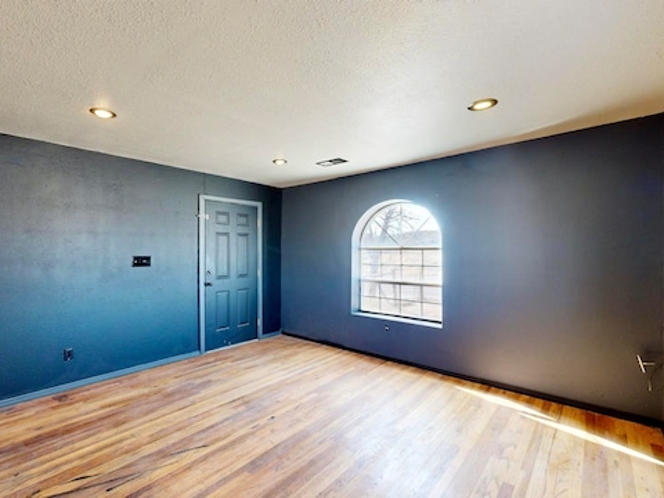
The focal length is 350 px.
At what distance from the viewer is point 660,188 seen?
281 cm

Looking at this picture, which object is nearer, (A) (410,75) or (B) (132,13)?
(B) (132,13)

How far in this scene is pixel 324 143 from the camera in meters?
3.19

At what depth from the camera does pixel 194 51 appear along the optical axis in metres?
1.66

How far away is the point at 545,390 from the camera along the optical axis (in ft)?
10.7

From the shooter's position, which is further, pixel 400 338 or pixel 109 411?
pixel 400 338

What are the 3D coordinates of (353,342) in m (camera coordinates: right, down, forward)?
(0.24, 1.22, 4.60)

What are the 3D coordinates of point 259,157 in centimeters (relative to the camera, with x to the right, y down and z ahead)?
(-79, -97, 360)

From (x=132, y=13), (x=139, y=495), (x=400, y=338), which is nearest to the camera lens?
(x=132, y=13)

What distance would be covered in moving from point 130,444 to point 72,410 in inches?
35.2

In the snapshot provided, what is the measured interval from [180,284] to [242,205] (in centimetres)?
143

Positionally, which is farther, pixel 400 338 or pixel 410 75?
pixel 400 338

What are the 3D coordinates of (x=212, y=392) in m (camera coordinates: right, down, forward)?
(-1.13, 1.33, 3.12)

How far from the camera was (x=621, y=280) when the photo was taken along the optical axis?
2930 millimetres

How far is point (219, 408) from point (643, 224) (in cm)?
358

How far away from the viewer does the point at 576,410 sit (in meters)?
3.06

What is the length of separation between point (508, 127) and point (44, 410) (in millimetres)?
4448

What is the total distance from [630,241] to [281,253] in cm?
395

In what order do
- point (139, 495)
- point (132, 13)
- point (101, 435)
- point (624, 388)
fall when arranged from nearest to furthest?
1. point (132, 13)
2. point (139, 495)
3. point (101, 435)
4. point (624, 388)

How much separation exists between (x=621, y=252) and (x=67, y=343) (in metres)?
4.81

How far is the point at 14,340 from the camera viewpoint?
2710 mm

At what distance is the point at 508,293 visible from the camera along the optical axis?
135 inches

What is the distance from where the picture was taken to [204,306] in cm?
425
